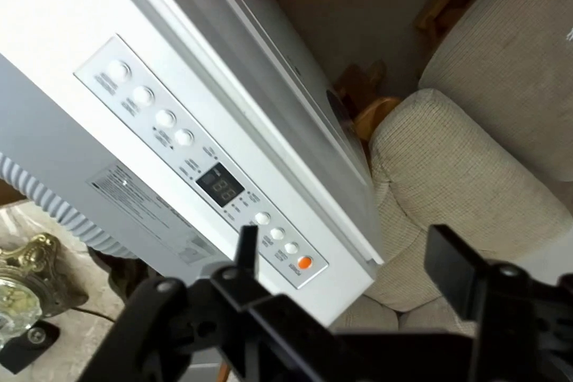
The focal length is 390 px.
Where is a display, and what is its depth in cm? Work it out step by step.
Location: (220, 184)
Endpoints: (207, 171), (234, 198)
Apparent span = sqrt((234 - 207)^2 + (198 - 171)^2) = 38 px
Physical span: about 3.7 cm
Distance from the camera = focal length * physical span / apparent span = 390 * 3.7 / 38 = 38.0 cm
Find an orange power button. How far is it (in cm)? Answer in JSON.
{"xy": [304, 262], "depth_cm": 42.6}
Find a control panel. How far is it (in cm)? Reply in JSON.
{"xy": [196, 148], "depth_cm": 34.4}
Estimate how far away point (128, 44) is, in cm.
29.6
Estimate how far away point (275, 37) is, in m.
0.525
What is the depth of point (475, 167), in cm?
78.3
